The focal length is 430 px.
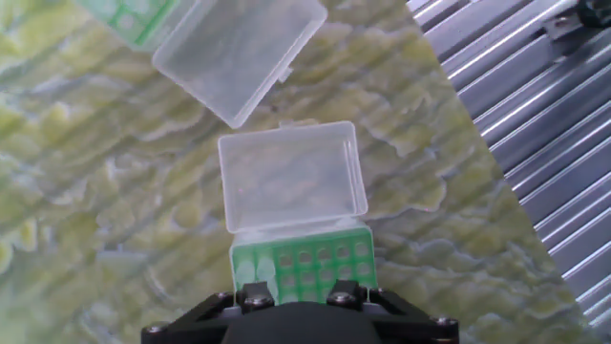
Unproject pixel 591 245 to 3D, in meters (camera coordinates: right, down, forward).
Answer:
(0.342, 0.093, 0.524)

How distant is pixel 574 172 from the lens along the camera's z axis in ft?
1.71

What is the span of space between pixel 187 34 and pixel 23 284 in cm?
33.9

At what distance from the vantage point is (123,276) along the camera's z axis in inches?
19.62

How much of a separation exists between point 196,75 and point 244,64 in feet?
0.18

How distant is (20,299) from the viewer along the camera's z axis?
495 mm

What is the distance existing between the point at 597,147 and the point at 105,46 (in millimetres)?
585

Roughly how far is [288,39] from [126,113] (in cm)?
20.0

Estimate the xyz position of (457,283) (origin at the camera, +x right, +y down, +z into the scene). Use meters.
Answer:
(0.179, 0.138, 0.518)

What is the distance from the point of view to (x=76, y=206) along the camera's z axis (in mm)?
491

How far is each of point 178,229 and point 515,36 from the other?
0.45 meters

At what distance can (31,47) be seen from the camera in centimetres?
47.6

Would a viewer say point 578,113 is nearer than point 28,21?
No

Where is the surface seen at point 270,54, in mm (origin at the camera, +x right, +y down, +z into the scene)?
(-42, -126, 483)

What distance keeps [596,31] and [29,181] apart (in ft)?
2.23

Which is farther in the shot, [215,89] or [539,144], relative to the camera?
[539,144]

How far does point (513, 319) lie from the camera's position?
0.52 meters

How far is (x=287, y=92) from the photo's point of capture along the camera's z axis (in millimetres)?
494

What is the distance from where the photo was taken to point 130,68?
483 millimetres

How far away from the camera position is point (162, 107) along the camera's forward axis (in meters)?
0.49
